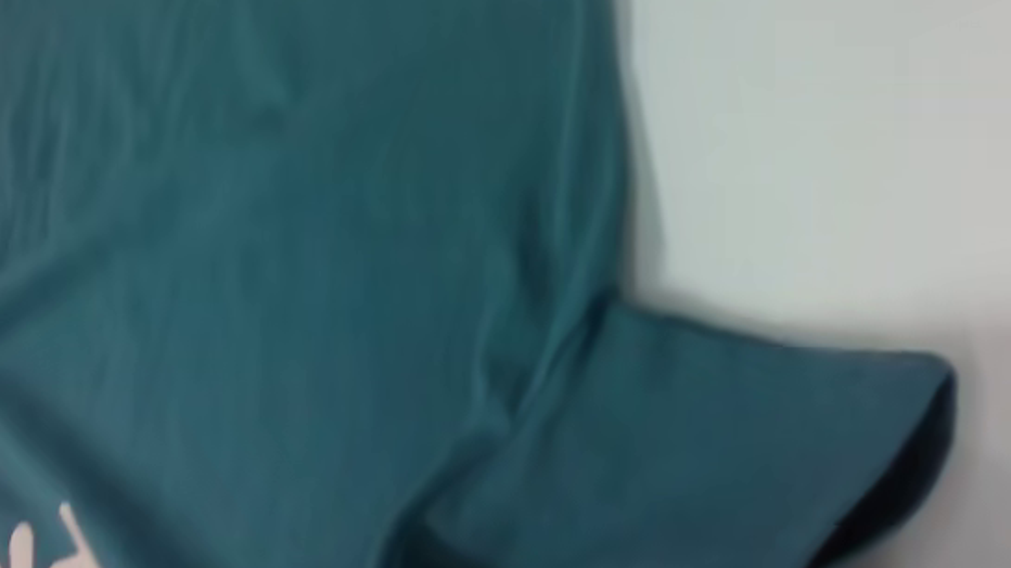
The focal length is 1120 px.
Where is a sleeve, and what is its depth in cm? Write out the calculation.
Position in the image: (683, 453)
Opposite edges: (505, 443), (948, 443)
Size in the image = 948 - 505 = 443 px
Real size: about 9.5 cm
Distance = focal length * real size / size in the image = 1120 * 9.5 / 443 = 24.0 cm
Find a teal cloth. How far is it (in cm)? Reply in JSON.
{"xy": [230, 175], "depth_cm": 35.1}
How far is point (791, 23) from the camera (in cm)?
25.3
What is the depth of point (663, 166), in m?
0.261
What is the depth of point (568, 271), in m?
0.266
